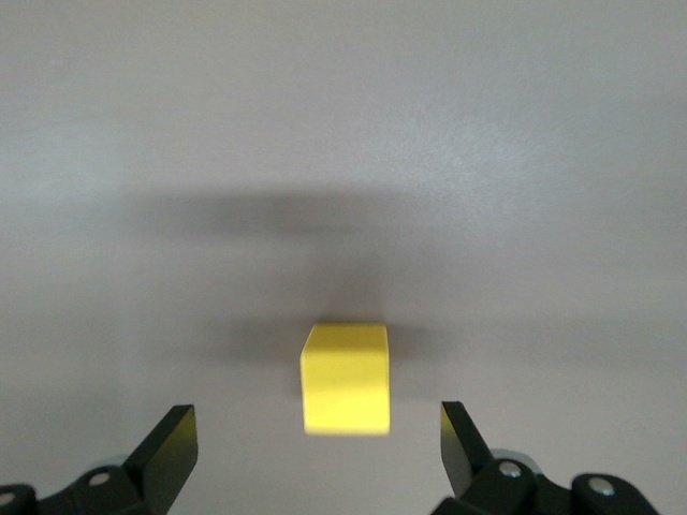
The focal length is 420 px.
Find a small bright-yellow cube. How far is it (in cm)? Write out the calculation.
Position in the image: (346, 378)
Edge pixels: (301, 379), (390, 379)
Size in the image = 390 - 301 = 89 px
True size ~ 5.0 cm
Distance = focal length * true size / size in the image = 420 * 5.0 / 89 = 23.6 cm
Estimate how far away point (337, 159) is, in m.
0.26
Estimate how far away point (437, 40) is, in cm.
24.4
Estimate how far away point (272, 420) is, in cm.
29.1
